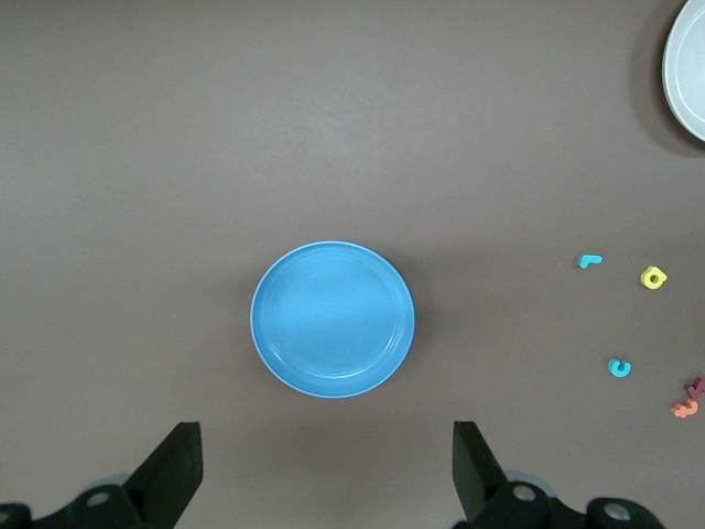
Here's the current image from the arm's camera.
Prompt: Please tell me whether the spot at (643, 90) or the spot at (31, 489) is farther from the camera. Return JSON.
Response: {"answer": "spot at (31, 489)"}

Prompt: how far the spot at (643, 90) from the spot at (243, 47)
(in inches) Return JSON.
Response: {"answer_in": 18.2}

Prompt: The spot at (649, 170) — depth, in inches? Return JSON.
Response: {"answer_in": 20.0}

Prompt: From where this photo was taken, how far away is the spot at (434, 239), in inches? Return JSON.
Response: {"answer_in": 20.5}

Prompt: How far is the spot at (243, 47) from where the picture was taken, in inches? Return JSON.
Response: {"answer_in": 18.9}

Prompt: What's the distance from my viewpoint to the spot at (421, 321), in inches? Return JSON.
Response: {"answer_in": 21.3}

